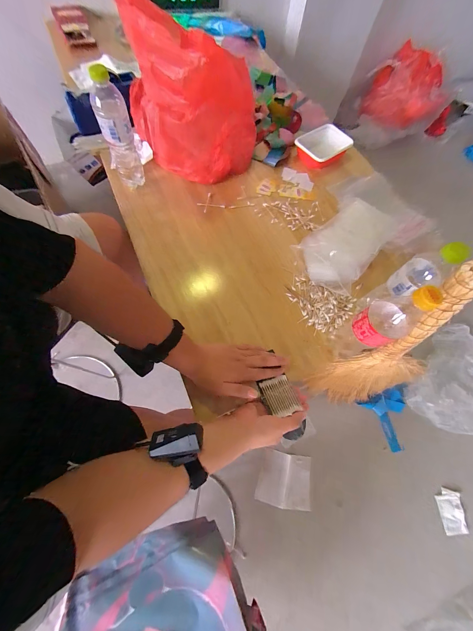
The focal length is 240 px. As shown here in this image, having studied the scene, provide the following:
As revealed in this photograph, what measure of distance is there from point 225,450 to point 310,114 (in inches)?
43.26

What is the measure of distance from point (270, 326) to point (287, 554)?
747 mm

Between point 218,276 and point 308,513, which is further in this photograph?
point 308,513

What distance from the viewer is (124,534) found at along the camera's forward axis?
29.1cm

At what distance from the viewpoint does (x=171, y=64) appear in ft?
1.421

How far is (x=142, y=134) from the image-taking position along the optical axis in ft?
2.163

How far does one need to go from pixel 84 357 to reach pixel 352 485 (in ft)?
3.604

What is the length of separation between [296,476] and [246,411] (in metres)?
0.601

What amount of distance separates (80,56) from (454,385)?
191.9 centimetres

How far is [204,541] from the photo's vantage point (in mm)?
442

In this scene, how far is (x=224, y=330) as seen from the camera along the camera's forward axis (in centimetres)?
50.4

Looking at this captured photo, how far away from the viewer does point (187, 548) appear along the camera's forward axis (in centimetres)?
43.2

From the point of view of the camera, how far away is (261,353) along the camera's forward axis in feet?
1.532

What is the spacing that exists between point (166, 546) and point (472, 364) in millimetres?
1308

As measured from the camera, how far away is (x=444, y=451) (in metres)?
0.909

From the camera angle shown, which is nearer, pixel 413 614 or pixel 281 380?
pixel 281 380

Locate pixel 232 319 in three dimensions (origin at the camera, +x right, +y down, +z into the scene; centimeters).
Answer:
(-1.0, 0.8, 51.3)

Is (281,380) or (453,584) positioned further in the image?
(453,584)

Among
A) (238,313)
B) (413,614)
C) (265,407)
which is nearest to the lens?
(265,407)

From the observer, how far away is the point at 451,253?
347 millimetres

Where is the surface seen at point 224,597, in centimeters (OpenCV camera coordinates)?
(-2.0, 46.5, 39.2)

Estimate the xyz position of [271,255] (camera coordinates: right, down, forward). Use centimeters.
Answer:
(8.5, -14.5, 57.9)

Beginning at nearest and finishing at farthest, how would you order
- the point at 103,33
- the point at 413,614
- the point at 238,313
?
the point at 238,313 < the point at 413,614 < the point at 103,33
